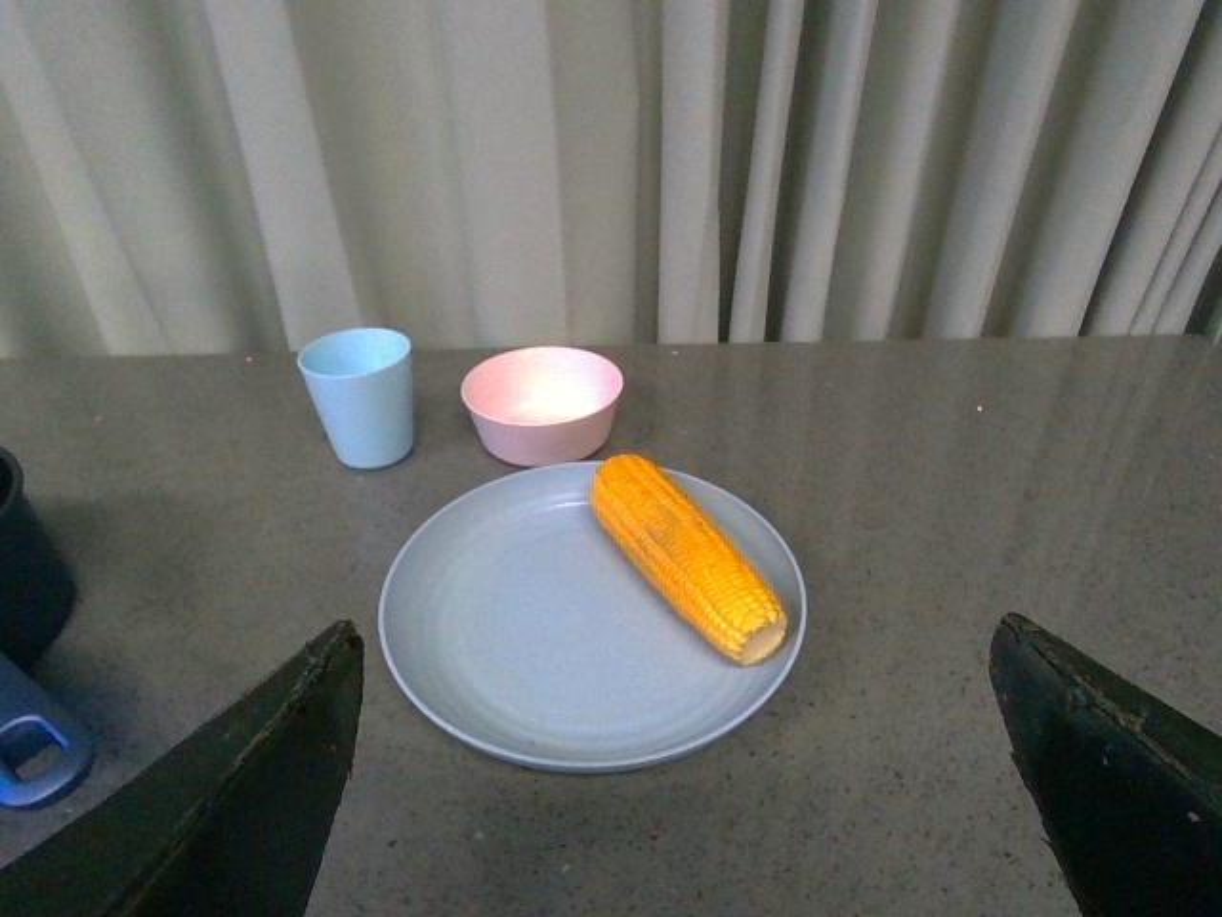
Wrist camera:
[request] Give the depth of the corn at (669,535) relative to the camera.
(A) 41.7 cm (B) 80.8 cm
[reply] (A) 41.7 cm
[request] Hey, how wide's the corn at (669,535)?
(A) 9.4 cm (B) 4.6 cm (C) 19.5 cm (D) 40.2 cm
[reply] (B) 4.6 cm
